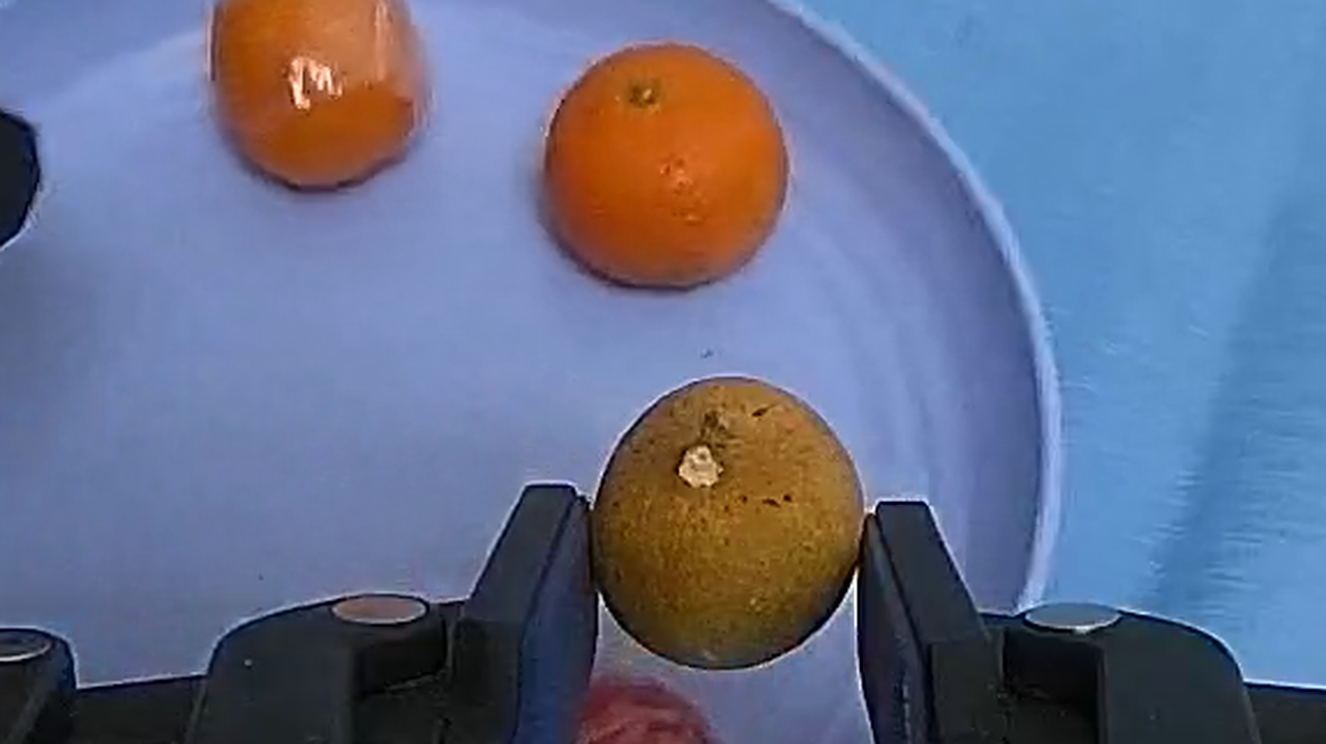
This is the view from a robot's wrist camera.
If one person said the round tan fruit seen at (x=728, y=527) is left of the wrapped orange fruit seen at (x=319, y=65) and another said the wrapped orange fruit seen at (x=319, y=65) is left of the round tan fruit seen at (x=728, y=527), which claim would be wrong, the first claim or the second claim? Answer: the first claim
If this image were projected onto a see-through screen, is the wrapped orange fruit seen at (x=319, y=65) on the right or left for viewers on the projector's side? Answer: left
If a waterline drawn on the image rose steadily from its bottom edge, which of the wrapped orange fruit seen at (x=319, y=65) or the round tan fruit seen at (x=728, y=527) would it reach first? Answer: the round tan fruit
